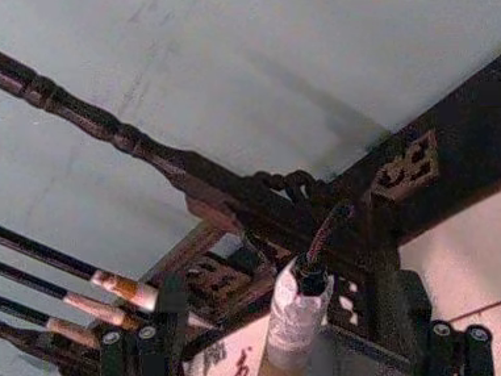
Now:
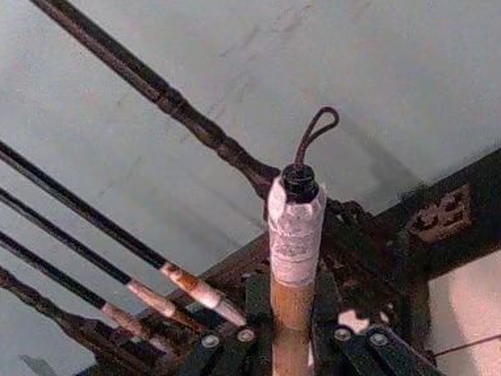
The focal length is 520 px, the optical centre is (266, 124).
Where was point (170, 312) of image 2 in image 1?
[118, 320]
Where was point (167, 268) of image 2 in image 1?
[99, 278]
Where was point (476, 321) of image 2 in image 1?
[452, 294]
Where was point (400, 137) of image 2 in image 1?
[352, 84]
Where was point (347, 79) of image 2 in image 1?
[279, 27]
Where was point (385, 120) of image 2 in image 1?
[332, 67]
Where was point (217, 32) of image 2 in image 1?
out of view
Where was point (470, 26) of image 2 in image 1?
out of view
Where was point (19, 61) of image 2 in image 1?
out of view
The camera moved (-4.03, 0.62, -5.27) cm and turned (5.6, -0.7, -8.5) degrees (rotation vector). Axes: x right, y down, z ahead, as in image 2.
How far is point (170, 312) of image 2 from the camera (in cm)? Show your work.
Match in image 1: (118, 320)
Lens distortion: small
Without the rotation = (118, 320) rotated by (-5.6, 0.7, 8.5) degrees = (87, 354)
Disparity in x = 87 - 170 = -83 px
Pixels from centre = 87 - 266 = -179 px
Depth = (focal length · move right - pixels from centre · move ahead) / disparity = (520 · (-4.03) - (-179) · (-5.27)) / (-83) = (-2095.6 - 943.33) / (-83) = -3038.93 / (-83) = 36.6 cm
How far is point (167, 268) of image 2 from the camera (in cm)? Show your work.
Match in image 1: (99, 278)
Lens distortion: small
Without the rotation = (99, 278) rotated by (-5.6, 0.7, 8.5) degrees = (75, 307)
Disparity in x = 75 - 167 = -92 px
Pixels from centre = 75 - 266 = -191 px
Depth = (focal length · move right - pixels from centre · move ahead) / disparity = (520 · (-4.03) - (-191) · (-5.27)) / (-92) = (-2095.6 - 1006.57) / (-92) = -3102.17 / (-92) = 33.7 cm
